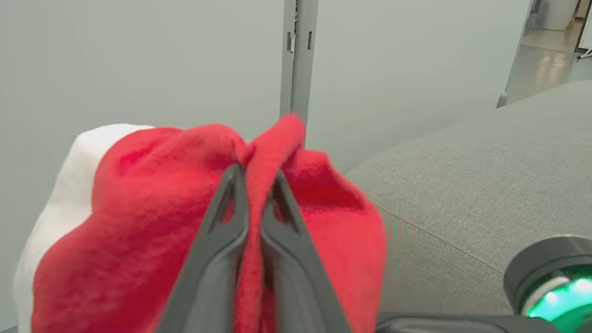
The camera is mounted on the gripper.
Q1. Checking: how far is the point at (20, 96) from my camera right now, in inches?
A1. 17.2 in

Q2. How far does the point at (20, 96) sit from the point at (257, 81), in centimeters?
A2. 38.8 cm

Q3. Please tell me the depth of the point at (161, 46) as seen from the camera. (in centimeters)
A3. 54.4 cm

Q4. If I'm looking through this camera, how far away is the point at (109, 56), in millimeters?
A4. 497 mm

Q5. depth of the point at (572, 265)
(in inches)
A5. 5.8 in

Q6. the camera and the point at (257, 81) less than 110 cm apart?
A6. yep

